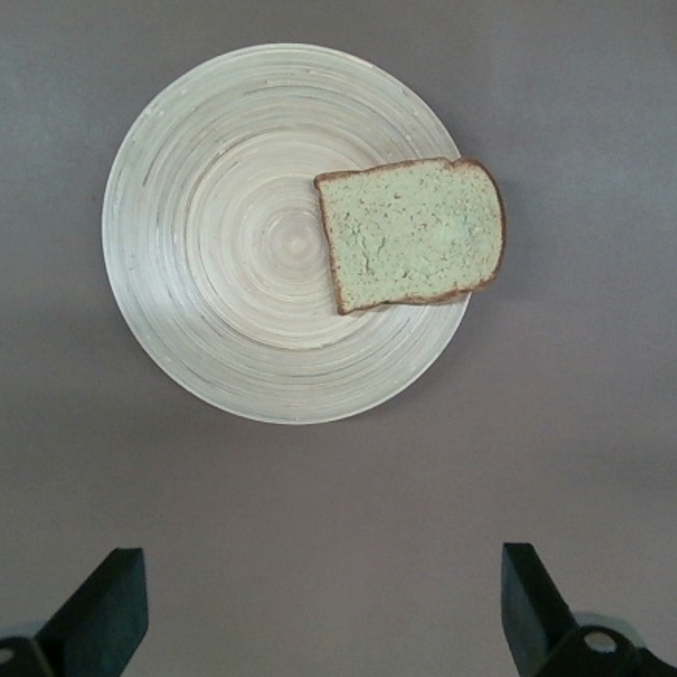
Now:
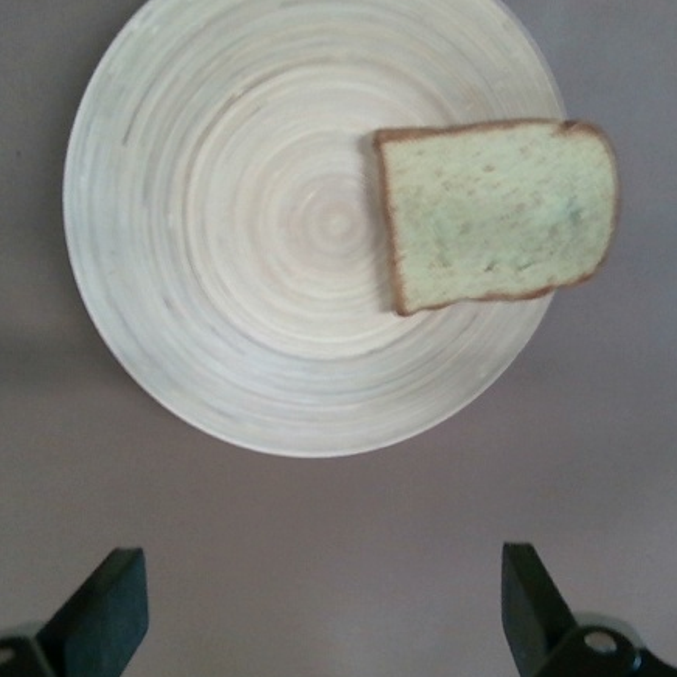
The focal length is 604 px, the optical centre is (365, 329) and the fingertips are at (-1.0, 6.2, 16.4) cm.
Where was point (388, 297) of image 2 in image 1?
[334, 301]
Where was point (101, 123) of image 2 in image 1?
[128, 171]
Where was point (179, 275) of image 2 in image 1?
[180, 275]
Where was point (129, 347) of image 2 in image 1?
[139, 320]
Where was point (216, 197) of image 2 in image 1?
[207, 223]
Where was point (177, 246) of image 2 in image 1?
[179, 255]
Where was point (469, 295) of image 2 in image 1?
[392, 298]
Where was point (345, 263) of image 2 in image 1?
[303, 274]
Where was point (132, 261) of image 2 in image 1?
[147, 263]
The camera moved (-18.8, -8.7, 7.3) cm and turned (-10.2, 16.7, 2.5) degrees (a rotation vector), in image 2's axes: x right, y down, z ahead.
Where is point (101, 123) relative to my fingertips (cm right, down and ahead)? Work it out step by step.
In image 1: (128, 171)
Lens distortion: small
Without the rotation = (128, 171) rotated by (10.2, -16.7, -2.5) degrees = (-151, 22)
Parallax in x = -151 − 101 = -252 px
Pixels from centre = -151 − 365 = -516 px
Depth = (focal length × move right − pixels from centre × move ahead) ÷ parallax = (604 × (-18.8) − (-516) × 7.3) ÷ (-252) = (-11355.2 − (-3766.8)) ÷ (-252) = -7588.4 ÷ (-252) = 30.1 cm
Right of the camera ≈ -13.2 cm
Down from the camera ≈ -10.4 cm
Offset = (right, down, depth) − fingertips = (-13.2, -10.4, 30.1) − (-1.0, 6.2, 16.4) = (-12.2, -16.6, 13.7) cm
Is that point where the fingertips would close? no
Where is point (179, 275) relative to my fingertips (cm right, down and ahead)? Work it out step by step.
In image 1: (180, 275)
Lens distortion: small
Without the rotation = (180, 275) rotated by (10.2, -16.7, -2.5) degrees = (-55, 160)
Parallax in x = -55 − 179 = -234 px
Pixels from centre = -55 − 365 = -420 px
Depth = (focal length × move right − pixels from centre × move ahead) ÷ parallax = (604 × (-18.8) − (-420) × 7.3) ÷ (-234) = (-11355.2 − (-3066)) ÷ (-234) = -8289.2 ÷ (-234) = 35.4 cm
Right of the camera = (x − centre x) × depth ÷ focal length = (179 − 365) × 35.4 ÷ 604 = -10.9 cm
Down from the camera = (y − centre y) × depth ÷ focal length = (275 − 329) × 35.4 ÷ 604 = -3.2 cm
Offset = (right, down, depth) − fingertips = (-10.9, -3.2, 35.4) − (-1.0, 6.2, 16.4) = (-9.9, -9.4, 19.0) cm
Is that point where the fingertips would close? no
